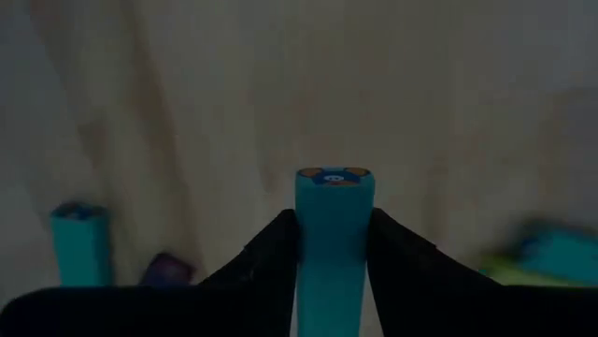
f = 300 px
1. What is the distance between the camera and the point at x=521, y=136?
Close to 15.1 centimeters.
2. What distance separates the point at x=576, y=280 from the camera?
Approximately 16.7 centimeters.
3. distance camera the point at x=168, y=28
13.8 centimeters or so.
4. Please report the distance between the lens and the point at x=198, y=50.
Roughly 14.2 centimeters.
5. the camera and the point at x=194, y=145 less than 6 centimeters apart?
No.
6. Depth-wise, the point at x=260, y=253 or the point at x=389, y=174: which comes first?
the point at x=260, y=253
7. what's the real distance the point at x=194, y=145 to the point at x=389, y=174
Straight line: 10.4 centimeters.
8. Give me the direct distance from the point at x=260, y=253 to the point at x=198, y=50.
Somewhere around 11.0 centimeters.
